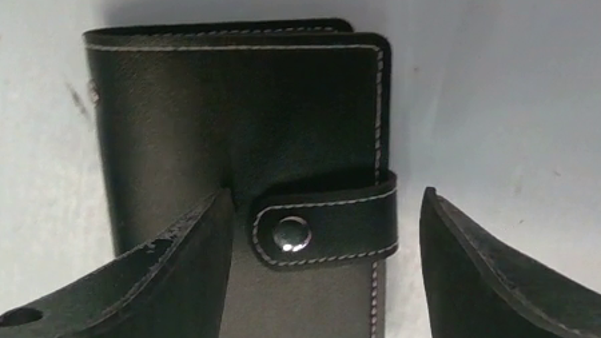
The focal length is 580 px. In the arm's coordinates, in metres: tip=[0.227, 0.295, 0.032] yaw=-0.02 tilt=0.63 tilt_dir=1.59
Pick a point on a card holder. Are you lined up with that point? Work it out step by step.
Card holder: at (241, 108)
Spot straight below the gripper: (324, 205)
Offset right in the image ≈ -0.021 m
Offset up in the image ≈ 0.025 m
Image right, in the arm's axes = (cos(yaw), sin(yaw)) = (cos(-0.02), sin(-0.02)) = (1.000, -0.020)
Image up, in the arm's axes = (-sin(yaw), cos(yaw)) = (0.020, 1.000)
Move = offset right × image right + offset up × image up = -0.021 × (1.000, -0.020) + 0.025 × (0.020, 1.000) = (-0.021, 0.025) m
New position = tip + move = (0.227, 0.295) + (-0.021, 0.025) = (0.206, 0.320) m
Distance to move = √((-0.021)² + 0.025²) = 0.033 m
Lined up (within 0.02 m)? 0.033 ≥ 0.02, so no
